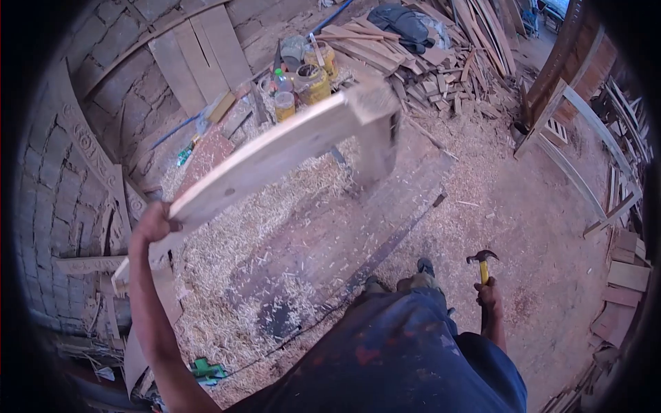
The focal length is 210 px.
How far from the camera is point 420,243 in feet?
4.651

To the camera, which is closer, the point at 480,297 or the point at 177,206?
the point at 177,206

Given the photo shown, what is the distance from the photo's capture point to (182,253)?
82.7 centimetres

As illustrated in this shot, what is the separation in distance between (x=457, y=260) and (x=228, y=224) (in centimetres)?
148.8

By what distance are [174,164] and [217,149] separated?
0.417 m

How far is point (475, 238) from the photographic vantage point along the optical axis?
1.334 meters

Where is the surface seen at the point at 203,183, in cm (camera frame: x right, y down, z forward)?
(-25.9, -5.5, 34.8)

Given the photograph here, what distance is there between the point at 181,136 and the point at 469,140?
183.7 centimetres

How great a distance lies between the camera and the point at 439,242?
137.9 cm

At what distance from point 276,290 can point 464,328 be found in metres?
1.378

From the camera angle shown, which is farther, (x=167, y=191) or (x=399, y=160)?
(x=167, y=191)

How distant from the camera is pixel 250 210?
900 mm

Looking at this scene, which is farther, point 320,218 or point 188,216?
point 320,218

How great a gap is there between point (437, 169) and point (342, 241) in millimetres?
483

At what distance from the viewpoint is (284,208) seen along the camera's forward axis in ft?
2.858

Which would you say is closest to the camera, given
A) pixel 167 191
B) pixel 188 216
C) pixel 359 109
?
pixel 359 109

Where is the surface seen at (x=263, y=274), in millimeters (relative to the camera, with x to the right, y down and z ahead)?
(-304, 262, 813)

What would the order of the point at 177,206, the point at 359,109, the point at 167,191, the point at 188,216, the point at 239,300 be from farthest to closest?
1. the point at 167,191
2. the point at 239,300
3. the point at 188,216
4. the point at 177,206
5. the point at 359,109

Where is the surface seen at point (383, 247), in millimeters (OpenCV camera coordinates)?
(259, 197, 1138)

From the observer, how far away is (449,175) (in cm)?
131.6

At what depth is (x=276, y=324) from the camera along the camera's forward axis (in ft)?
2.463

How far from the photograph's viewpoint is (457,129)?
116.8 centimetres

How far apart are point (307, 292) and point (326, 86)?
874mm
